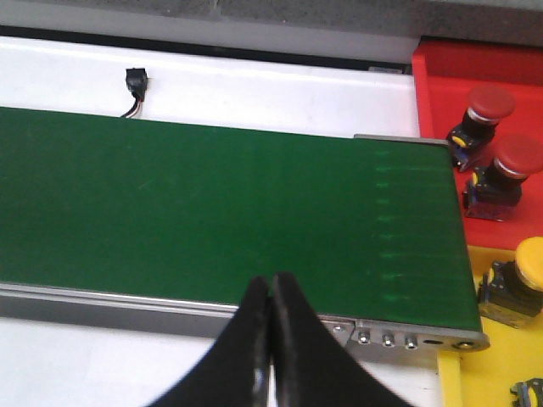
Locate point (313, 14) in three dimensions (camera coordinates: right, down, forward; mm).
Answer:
(45, -182, 428)

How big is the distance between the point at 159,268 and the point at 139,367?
85 mm

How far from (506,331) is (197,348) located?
23.2 centimetres

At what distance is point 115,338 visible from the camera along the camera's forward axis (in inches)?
12.34

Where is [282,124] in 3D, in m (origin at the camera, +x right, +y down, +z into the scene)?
(0.014, -0.073, 0.439)

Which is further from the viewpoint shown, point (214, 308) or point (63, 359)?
point (63, 359)

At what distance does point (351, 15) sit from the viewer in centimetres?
42.4

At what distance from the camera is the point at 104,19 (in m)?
0.48

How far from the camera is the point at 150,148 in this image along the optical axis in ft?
1.07

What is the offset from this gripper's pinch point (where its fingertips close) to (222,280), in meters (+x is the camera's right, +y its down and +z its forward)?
(-0.033, 0.024, 0.151)

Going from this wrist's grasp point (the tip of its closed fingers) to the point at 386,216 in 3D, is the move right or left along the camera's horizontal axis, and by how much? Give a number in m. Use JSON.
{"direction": "right", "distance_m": 0.080}

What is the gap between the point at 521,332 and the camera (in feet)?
1.04

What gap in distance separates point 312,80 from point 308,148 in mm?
175

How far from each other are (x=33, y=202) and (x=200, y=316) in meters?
0.15

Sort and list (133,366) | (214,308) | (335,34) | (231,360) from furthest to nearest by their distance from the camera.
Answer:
(335,34), (133,366), (214,308), (231,360)

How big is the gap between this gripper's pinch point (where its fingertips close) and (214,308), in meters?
0.15

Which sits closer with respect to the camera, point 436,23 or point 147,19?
point 436,23

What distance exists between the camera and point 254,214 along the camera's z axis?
295 millimetres

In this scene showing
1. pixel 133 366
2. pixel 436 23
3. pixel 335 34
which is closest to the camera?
pixel 133 366

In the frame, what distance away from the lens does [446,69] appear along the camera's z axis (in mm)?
469

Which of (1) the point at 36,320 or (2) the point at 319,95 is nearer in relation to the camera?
(1) the point at 36,320

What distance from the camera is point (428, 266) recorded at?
27.4cm

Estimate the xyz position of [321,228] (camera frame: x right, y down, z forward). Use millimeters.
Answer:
(37, 24, 289)

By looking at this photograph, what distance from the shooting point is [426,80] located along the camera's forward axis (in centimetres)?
43.4

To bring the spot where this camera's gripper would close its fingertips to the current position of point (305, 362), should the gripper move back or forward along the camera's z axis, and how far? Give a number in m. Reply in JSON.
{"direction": "back", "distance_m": 0.045}

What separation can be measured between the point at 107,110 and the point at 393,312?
34.9cm

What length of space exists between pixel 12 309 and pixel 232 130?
8.21 inches
